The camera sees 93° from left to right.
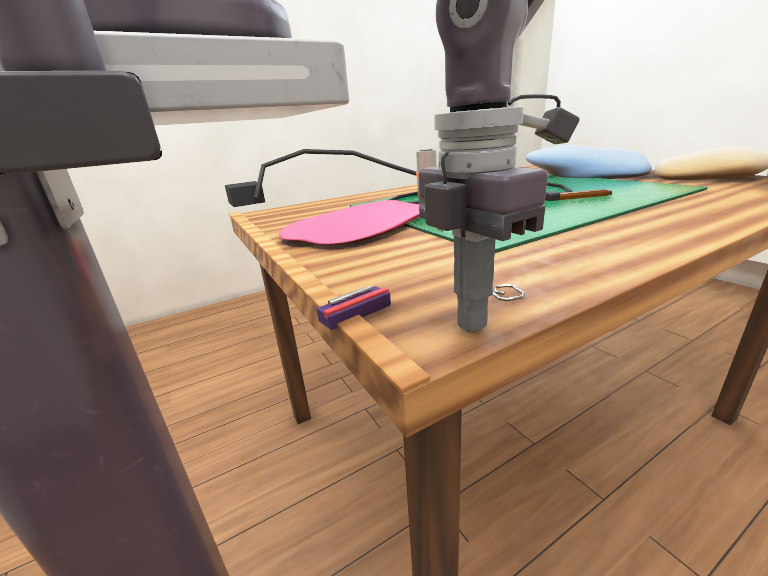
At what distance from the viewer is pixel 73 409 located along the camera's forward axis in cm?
21.1

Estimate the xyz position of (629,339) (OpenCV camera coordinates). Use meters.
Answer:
(1.088, 0.228, 1.606)

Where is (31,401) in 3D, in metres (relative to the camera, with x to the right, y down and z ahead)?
(-0.193, 0.062, 0.199)

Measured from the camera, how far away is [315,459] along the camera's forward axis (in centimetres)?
113.9

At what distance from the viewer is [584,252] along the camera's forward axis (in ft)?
1.83

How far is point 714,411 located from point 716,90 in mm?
1565

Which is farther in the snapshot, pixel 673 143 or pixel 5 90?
pixel 673 143

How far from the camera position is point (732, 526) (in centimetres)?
87.4

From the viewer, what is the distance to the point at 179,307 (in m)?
2.18

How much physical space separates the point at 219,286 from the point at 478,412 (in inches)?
68.31

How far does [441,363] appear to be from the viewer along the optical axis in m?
0.33

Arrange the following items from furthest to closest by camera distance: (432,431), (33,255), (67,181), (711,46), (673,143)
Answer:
(673,143) → (711,46) → (432,431) → (67,181) → (33,255)

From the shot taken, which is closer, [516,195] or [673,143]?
[516,195]

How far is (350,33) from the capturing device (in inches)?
85.24

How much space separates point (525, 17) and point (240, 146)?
2.11 metres

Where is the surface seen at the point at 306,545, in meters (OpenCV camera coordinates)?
(-0.193, 0.642, 0.904)

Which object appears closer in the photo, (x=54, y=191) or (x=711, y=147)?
(x=54, y=191)

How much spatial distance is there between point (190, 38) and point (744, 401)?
1.62 meters

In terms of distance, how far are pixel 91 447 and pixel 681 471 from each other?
1350 mm

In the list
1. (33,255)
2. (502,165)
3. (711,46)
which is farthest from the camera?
(711,46)

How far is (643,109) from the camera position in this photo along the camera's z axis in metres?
2.03

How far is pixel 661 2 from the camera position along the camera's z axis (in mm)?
1840

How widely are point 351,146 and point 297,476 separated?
1987mm
